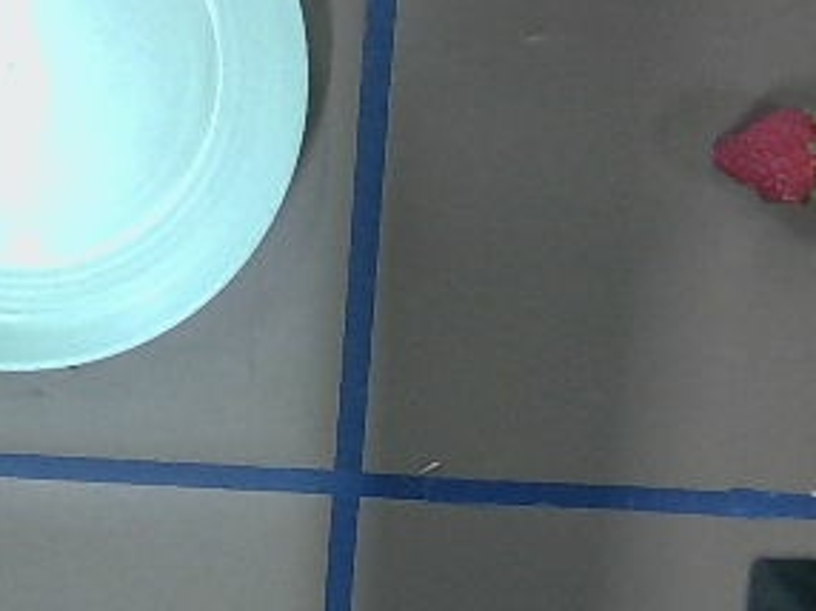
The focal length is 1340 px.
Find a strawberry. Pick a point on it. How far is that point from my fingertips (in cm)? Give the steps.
Where the fingertips would meet: at (341, 587), depth: about 15.9 cm
Strawberry: at (783, 155), depth: about 41.3 cm
Ahead = object depth - fingertip depth = 41.3 - 15.9 = 25.4 cm
Right of the fingertips: about 15.5 cm
Down from the fingertips: about -7.2 cm
Straight-line distance = sqrt(ahead^2 + right^2 + down^2) = sqrt(25.4^2 + 15.5^2 + (-7.2)^2) = 30.6 cm
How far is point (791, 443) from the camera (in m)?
0.47
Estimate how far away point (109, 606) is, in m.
0.50
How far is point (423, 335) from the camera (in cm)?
46.5
